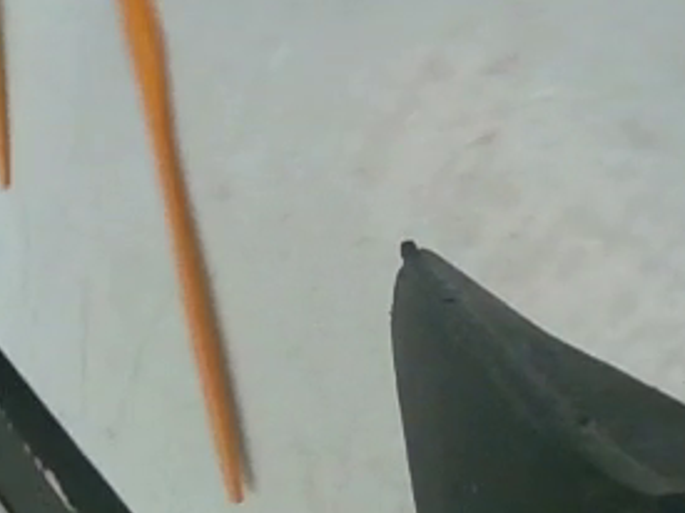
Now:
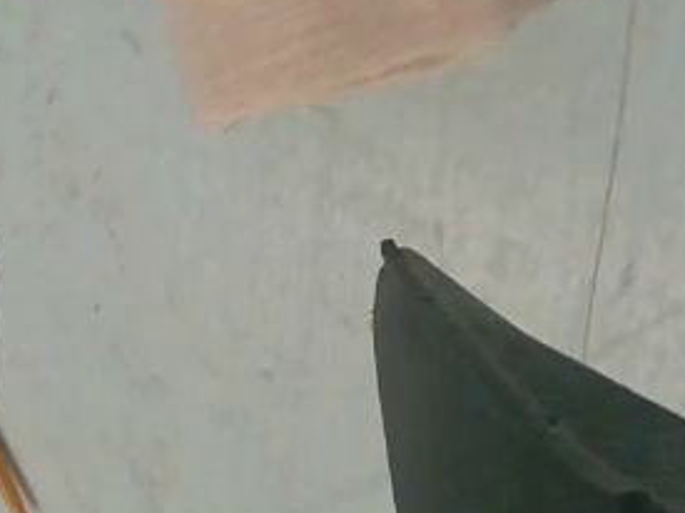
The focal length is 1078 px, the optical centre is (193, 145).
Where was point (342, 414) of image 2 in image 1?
out of view
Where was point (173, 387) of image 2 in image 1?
hidden
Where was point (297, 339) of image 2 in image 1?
out of view
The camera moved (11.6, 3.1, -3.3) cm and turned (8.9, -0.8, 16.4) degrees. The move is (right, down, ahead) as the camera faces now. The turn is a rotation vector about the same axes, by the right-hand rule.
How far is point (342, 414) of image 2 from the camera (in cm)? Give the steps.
In image 1: out of view, so can't triangulate
Depth: about 25.7 cm
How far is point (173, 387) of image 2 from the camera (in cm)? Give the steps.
In image 1: hidden, so can't triangulate
Depth: about 29.7 cm
